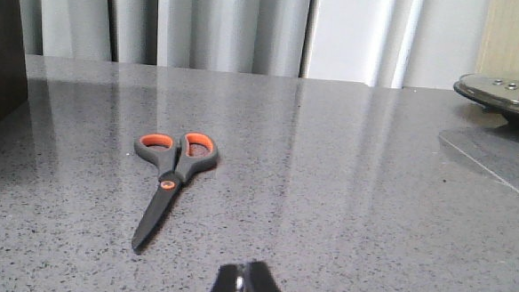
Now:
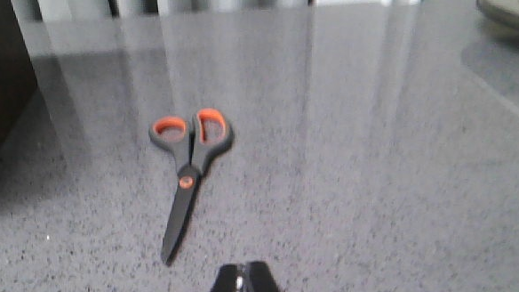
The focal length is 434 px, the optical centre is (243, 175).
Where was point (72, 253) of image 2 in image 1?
[34, 232]
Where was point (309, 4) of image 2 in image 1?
[299, 77]
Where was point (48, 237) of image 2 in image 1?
[10, 215]
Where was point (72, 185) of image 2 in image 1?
[46, 177]
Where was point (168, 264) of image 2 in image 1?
[137, 253]
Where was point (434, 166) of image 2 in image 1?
[416, 205]
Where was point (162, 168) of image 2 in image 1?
[143, 175]
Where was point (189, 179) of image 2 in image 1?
[171, 183]
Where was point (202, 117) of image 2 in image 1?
[190, 137]
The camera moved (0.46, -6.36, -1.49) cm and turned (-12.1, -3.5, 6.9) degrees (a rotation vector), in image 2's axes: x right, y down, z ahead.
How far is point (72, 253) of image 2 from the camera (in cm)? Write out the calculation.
Same point in image 1: (34, 232)
Lens distortion: small
Corrected for the turn = (34, 232) rotated by (12.1, 3.5, -6.9) degrees = (70, 162)
Disparity in y = 162 - 253 = -91 px
Pixels from centre = 162 - 175 = -13 px
Depth = (focal length * move down - pixels from centre * move ahead) / disparity = (434 * (-6.36) - (-13) * (-1.49)) / (-91) = (-2760.24 - 19.37) / (-91) = -2779.61 / (-91) = 30.5 cm
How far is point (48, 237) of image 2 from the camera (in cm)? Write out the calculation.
Same point in image 1: (10, 215)
Lens distortion: small
Corrected for the turn = (10, 215) rotated by (12.1, 3.5, -6.9) degrees = (45, 149)
Disparity in y = 149 - 237 = -88 px
Pixels from centre = 149 - 175 = -26 px
Depth = (focal length * move down - pixels from centre * move ahead) / disparity = (434 * (-6.36) - (-26) * (-1.49)) / (-88) = (-2760.24 - 38.74) / (-88) = -2798.98 / (-88) = 31.8 cm
